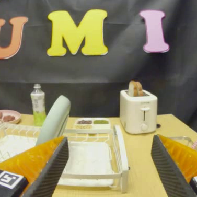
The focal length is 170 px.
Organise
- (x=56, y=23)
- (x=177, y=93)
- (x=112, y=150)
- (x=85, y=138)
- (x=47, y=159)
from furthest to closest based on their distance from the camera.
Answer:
(x=177, y=93)
(x=56, y=23)
(x=85, y=138)
(x=112, y=150)
(x=47, y=159)

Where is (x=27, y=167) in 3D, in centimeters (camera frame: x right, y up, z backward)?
(-4.8, -5.5, -9.6)

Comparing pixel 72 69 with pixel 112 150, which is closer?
pixel 112 150

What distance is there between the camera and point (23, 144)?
1.652 ft

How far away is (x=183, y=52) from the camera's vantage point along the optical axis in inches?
36.64

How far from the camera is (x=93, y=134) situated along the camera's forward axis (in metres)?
0.614

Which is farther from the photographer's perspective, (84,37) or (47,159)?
(84,37)

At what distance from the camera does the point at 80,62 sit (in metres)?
0.915

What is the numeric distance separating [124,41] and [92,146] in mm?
689

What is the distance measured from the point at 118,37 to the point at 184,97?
60.5 cm

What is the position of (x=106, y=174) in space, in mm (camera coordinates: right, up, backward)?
(11, -164, -285)

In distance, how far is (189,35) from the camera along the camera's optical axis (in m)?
0.896

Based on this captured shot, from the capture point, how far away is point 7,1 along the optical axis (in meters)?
0.791

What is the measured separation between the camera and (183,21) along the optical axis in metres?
0.883

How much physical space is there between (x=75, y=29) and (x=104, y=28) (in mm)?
169

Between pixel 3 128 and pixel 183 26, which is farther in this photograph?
pixel 183 26

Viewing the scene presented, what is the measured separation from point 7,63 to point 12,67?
0.039 meters

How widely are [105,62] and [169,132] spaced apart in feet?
1.828

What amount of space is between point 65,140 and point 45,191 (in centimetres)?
6.5

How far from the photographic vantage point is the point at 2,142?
48.8 centimetres

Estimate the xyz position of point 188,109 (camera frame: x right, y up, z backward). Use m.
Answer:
(0.581, -0.101, -0.993)

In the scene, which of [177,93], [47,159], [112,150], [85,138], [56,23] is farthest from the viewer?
[177,93]

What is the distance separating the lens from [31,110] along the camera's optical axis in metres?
0.950
